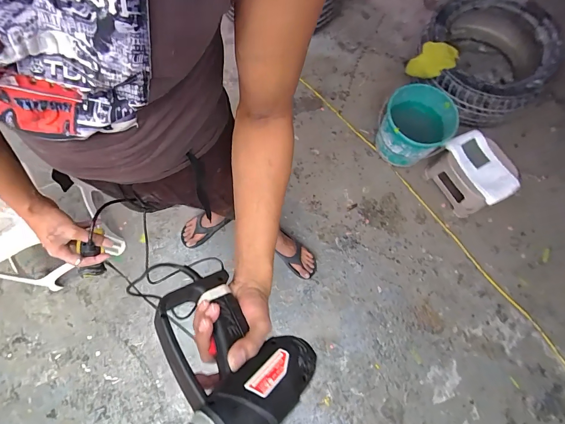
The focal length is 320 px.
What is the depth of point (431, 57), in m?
1.43
